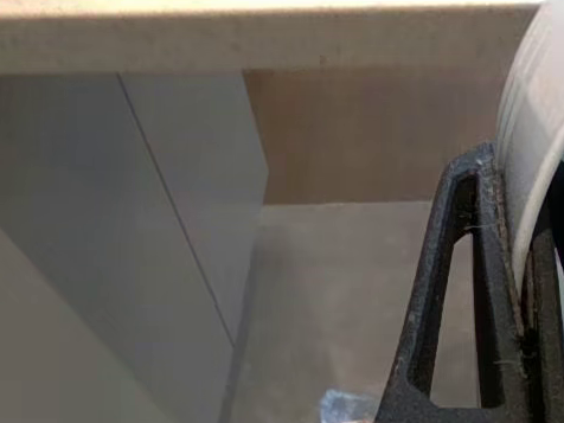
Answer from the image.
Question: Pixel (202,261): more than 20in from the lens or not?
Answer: yes

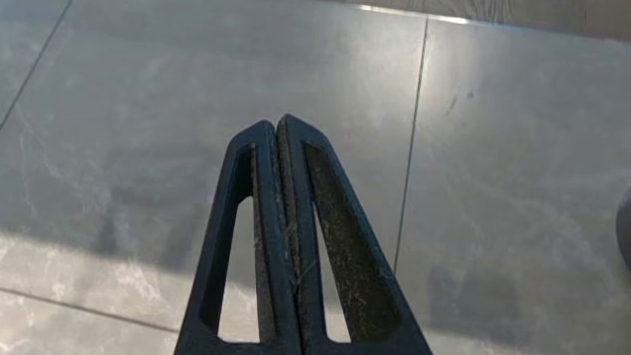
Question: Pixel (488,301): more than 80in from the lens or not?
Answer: no

